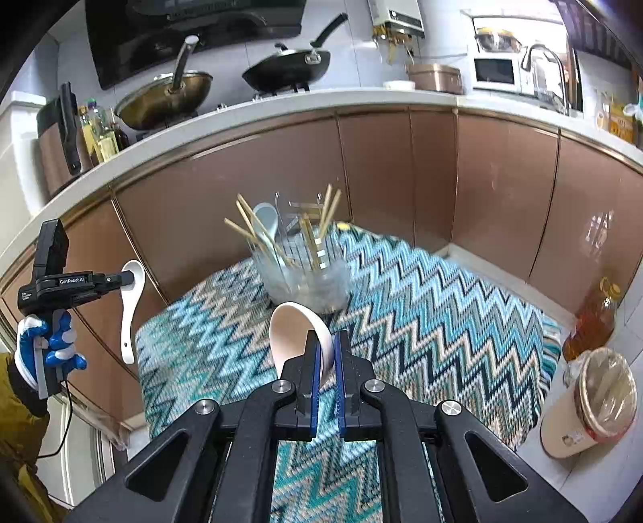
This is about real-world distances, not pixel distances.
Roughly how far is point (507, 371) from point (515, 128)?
2.810 feet

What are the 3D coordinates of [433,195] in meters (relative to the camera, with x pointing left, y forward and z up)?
(-0.431, 0.904, 0.316)

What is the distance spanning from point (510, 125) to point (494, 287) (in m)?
0.711

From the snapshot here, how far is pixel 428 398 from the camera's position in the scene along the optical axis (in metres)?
0.247

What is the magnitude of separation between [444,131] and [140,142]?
3.209 ft

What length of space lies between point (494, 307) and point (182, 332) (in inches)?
21.25

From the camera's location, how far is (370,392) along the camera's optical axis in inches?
2.98

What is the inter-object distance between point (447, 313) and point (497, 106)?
84.2 centimetres

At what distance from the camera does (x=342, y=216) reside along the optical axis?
0.711 metres

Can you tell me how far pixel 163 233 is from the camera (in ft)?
1.501

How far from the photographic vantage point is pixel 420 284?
407 millimetres

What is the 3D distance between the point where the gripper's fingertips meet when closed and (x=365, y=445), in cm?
17.5

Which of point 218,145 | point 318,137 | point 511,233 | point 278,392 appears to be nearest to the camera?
point 278,392

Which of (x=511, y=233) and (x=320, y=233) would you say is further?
(x=511, y=233)

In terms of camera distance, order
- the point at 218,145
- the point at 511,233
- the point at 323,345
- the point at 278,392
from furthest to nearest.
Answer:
the point at 511,233 > the point at 218,145 > the point at 323,345 > the point at 278,392

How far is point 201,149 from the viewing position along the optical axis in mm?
423

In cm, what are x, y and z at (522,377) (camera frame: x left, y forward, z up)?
(-25.2, 22.5, -13.3)

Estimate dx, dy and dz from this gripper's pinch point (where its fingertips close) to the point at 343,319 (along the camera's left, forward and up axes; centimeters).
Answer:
(-2.4, 24.5, -3.3)

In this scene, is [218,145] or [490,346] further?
[218,145]

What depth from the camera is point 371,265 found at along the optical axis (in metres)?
0.472

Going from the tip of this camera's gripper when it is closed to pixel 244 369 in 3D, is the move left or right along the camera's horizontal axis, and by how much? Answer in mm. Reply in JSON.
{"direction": "left", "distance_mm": 118}

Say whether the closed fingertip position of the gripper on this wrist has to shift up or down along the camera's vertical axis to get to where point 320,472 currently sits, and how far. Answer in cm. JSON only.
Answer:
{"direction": "down", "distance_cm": 17.0}

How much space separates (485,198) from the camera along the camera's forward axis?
2.807 ft

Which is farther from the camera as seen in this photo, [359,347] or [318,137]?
[318,137]

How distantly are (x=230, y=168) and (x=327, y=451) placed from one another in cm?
53.9

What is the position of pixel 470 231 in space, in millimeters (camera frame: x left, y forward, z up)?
(-670, 1012, 196)

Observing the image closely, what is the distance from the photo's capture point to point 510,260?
33.98 inches
